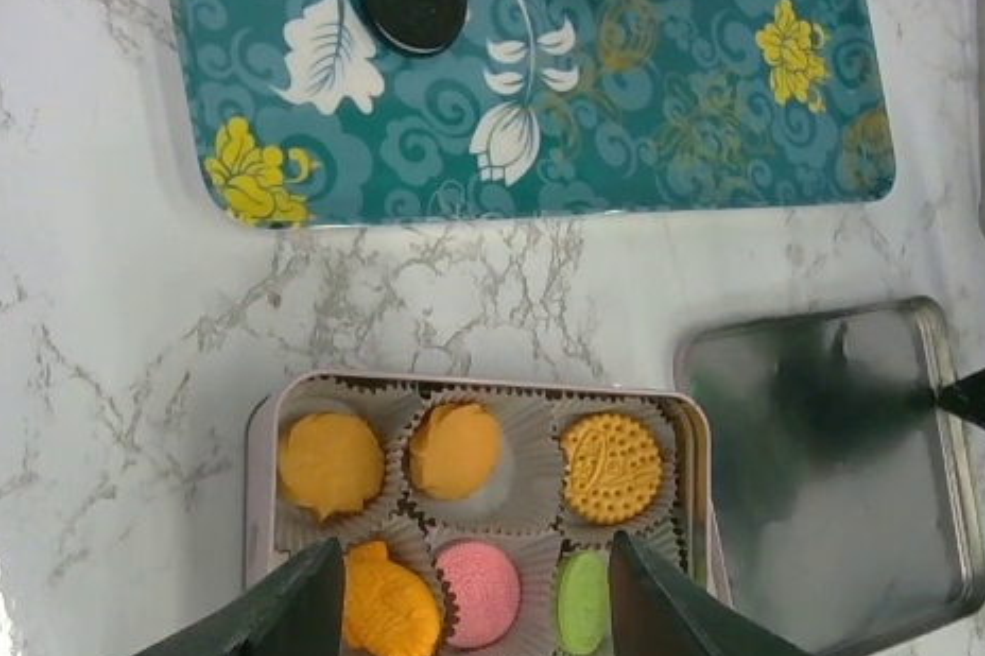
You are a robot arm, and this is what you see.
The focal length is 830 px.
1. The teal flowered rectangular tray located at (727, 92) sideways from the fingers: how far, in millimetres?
132 mm right
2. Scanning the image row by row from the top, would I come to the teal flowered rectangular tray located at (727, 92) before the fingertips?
yes
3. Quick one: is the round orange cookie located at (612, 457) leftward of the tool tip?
no
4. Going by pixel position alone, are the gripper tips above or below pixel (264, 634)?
above
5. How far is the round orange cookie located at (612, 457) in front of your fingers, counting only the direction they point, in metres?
roughly 0.149 m
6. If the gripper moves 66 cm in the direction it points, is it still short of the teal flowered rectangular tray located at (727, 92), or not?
no
